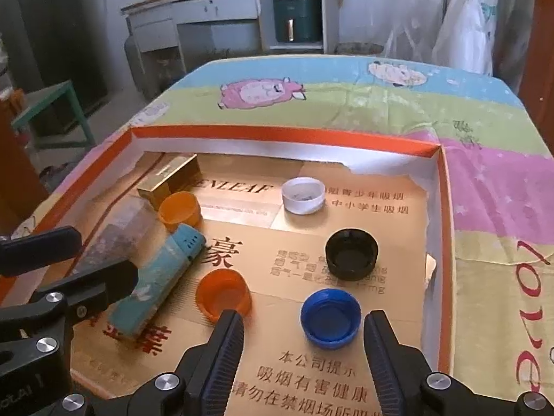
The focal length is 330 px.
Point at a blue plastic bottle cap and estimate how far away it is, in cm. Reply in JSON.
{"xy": [331, 316], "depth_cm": 16.6}
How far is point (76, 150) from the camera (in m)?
1.531
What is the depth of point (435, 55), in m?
1.255
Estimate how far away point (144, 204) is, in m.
0.218
